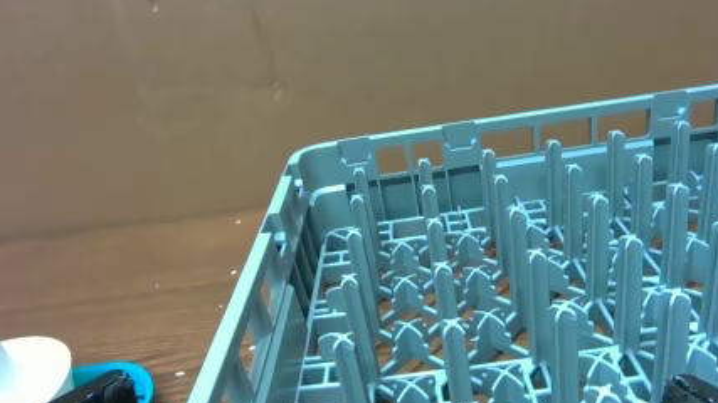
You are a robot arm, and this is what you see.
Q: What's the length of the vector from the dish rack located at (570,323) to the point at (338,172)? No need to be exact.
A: ~12 inches.
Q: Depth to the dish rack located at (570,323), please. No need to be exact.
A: ~10 inches.
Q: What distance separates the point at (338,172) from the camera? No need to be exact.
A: ~20 inches.
